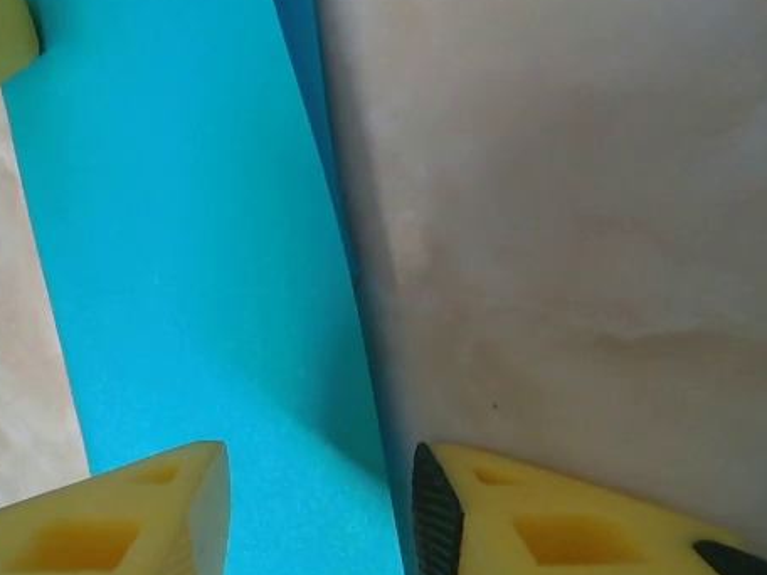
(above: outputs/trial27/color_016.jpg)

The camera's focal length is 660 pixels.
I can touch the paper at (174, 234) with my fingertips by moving 28 mm left, 18 mm up and 39 mm forward.
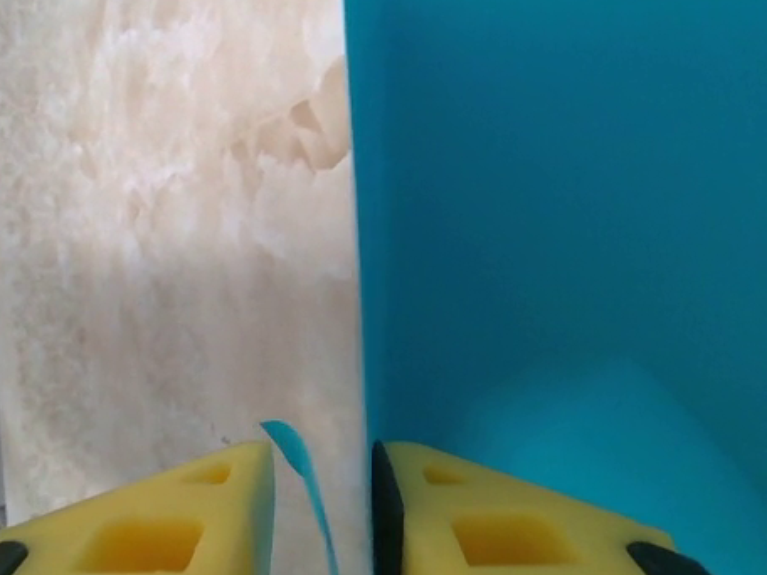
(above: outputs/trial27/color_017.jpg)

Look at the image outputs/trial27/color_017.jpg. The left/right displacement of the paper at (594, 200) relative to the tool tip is 46 mm right.
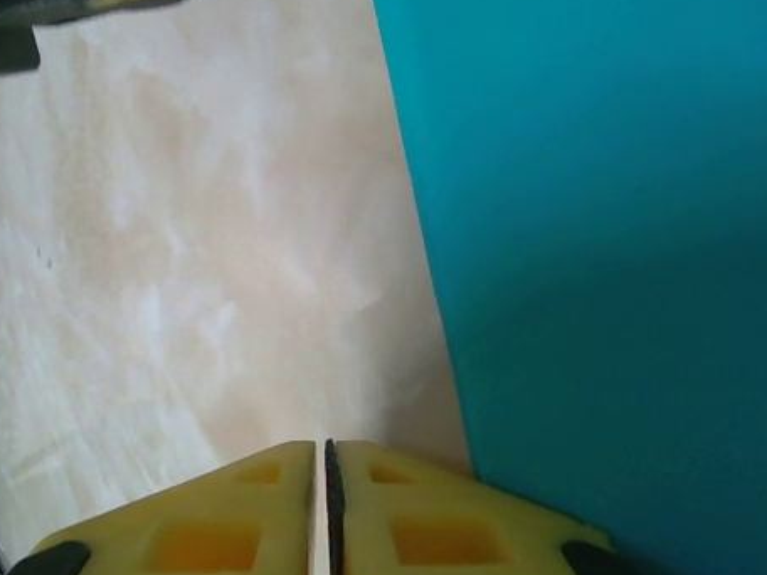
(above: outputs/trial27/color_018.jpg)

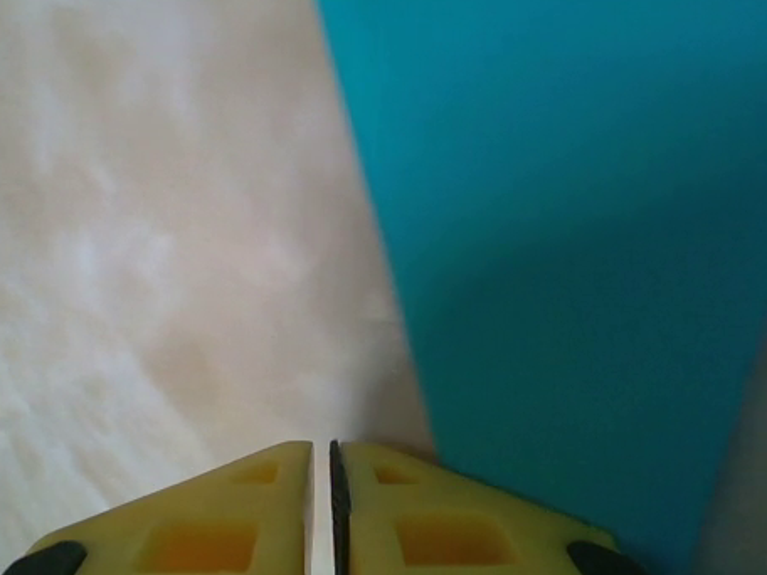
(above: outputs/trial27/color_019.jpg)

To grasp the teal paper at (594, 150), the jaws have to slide right.
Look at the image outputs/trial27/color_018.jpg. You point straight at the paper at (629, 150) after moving 28 mm right and 52 mm up.
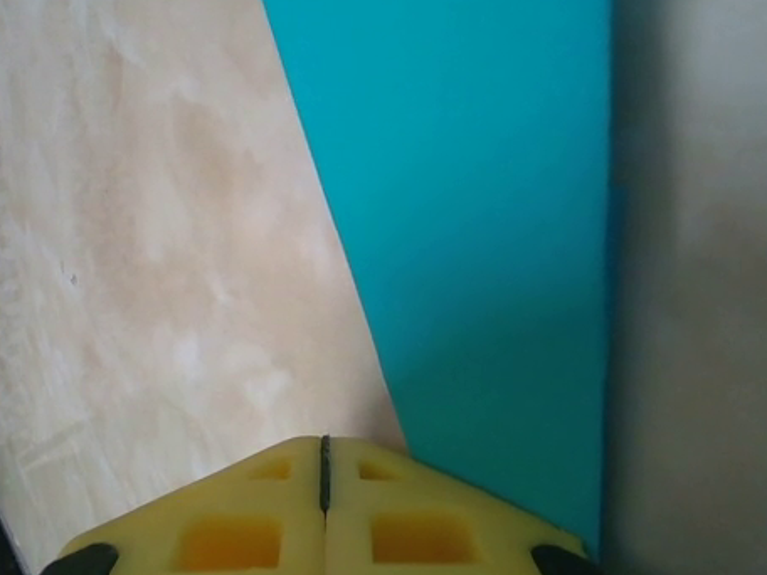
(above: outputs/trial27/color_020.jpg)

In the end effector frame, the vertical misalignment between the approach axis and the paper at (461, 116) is 52 mm up.
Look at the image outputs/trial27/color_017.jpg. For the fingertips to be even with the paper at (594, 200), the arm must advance 36 mm.
